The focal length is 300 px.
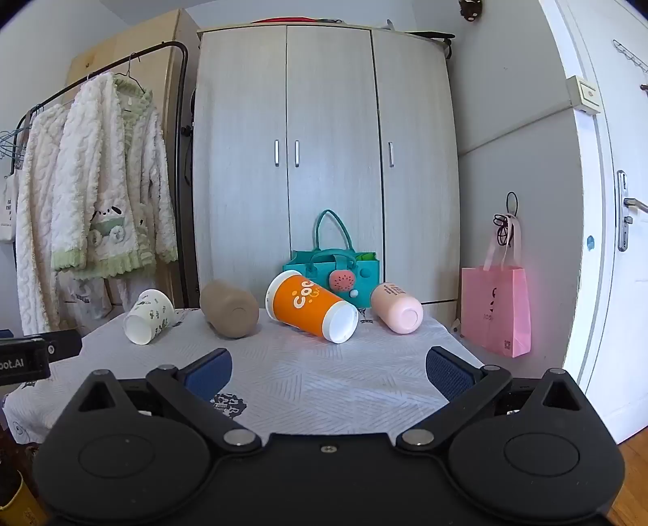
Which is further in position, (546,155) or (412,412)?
(546,155)

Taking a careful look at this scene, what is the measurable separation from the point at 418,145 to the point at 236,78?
0.761m

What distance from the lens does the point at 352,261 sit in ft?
2.997

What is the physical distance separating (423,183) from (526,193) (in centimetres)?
44.5

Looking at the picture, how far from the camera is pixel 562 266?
612 mm

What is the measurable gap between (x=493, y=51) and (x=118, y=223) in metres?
1.364

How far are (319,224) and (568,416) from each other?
3.348 ft

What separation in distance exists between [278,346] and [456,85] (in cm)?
130.8

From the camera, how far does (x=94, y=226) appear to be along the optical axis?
0.642 m

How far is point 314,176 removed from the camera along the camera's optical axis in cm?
104.6

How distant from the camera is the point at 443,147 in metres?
1.095

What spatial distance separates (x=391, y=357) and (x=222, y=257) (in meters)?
0.846

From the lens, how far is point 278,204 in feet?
3.435

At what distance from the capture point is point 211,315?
43.0cm

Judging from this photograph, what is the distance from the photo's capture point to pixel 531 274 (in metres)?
0.749

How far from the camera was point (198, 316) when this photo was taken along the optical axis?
522 mm

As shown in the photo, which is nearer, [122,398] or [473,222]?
[122,398]

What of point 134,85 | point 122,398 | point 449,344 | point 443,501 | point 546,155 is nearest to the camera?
point 443,501

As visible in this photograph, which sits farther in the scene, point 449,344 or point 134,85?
point 134,85

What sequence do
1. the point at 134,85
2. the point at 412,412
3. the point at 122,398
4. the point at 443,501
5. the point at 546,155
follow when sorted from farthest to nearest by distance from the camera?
the point at 134,85 → the point at 546,155 → the point at 412,412 → the point at 122,398 → the point at 443,501

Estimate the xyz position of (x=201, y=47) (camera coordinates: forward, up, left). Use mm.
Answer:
(856, 947, 500)

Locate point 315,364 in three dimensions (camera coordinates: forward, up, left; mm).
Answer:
(355, -98, 13)

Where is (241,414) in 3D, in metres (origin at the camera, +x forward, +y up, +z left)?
(0.253, -0.122, 0.078)
